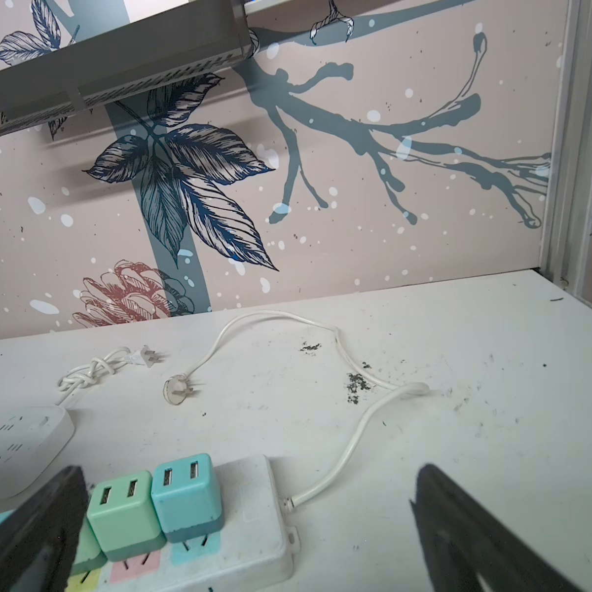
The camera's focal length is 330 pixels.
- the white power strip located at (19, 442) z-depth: 36 centimeters
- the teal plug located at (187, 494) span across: 4 centimeters
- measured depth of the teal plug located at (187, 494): 21 centimeters
